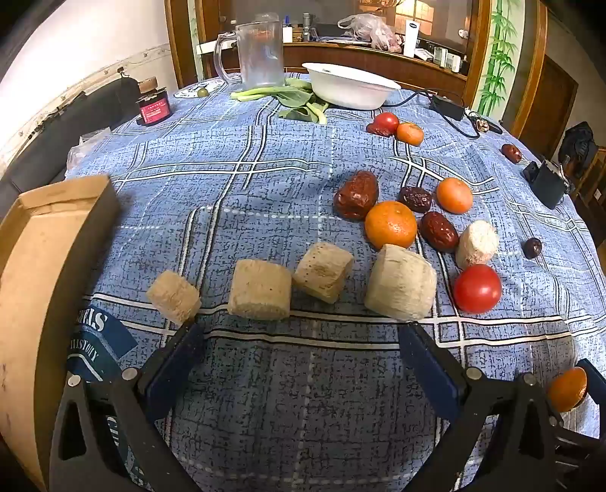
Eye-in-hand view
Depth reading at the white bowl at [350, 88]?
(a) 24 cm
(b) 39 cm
(a)
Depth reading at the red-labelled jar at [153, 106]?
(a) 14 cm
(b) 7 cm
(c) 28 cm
(c)
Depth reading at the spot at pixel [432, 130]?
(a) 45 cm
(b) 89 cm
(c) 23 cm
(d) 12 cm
(c)
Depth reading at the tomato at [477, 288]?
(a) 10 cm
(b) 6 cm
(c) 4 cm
(a)
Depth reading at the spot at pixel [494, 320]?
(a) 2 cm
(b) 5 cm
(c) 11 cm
(c)
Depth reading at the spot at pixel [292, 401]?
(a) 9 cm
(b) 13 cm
(a)
